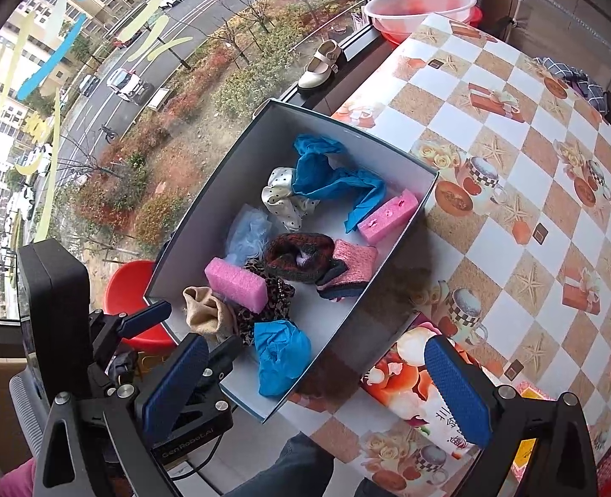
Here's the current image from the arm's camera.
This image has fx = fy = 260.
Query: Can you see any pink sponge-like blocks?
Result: Yes, there are pink sponge-like blocks in view.
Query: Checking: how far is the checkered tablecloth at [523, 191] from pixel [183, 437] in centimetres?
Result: 42.0 centimeters
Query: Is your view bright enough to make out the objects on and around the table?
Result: Yes, the scene is well lit by daylight and the objects are easy to make out.
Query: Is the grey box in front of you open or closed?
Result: The grey box is open at the top.
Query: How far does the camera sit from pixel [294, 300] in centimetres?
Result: 31.7 centimeters
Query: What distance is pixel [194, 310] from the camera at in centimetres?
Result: 26.2 centimeters
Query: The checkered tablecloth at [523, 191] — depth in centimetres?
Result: 25.1 centimeters
